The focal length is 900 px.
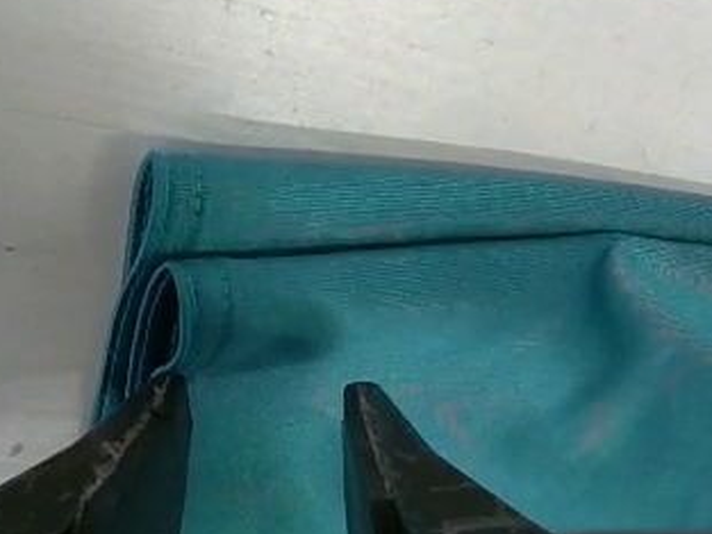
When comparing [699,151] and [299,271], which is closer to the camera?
[299,271]

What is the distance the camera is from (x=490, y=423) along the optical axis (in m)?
0.191

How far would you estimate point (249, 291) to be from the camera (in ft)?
0.500

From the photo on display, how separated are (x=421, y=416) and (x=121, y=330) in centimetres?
6.7

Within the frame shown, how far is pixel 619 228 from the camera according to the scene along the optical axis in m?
0.178

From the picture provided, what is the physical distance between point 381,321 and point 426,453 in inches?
2.48

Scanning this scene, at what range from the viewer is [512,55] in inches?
6.25

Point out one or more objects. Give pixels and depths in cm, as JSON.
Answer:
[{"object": "napkin", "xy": [606, 362], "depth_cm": 19.4}]

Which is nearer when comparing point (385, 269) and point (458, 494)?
point (458, 494)

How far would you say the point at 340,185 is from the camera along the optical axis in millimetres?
151

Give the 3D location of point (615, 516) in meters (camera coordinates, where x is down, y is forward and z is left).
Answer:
(0.060, 0.216, -0.062)

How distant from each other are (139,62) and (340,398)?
75 millimetres

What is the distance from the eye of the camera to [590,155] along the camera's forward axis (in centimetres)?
17.4

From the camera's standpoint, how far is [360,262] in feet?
0.525

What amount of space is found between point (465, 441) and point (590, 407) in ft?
0.097

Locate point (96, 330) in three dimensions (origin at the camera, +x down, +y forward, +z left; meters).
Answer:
(0.011, 0.152, 0.045)

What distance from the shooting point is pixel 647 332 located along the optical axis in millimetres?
192

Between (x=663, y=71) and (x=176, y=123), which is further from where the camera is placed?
(x=663, y=71)
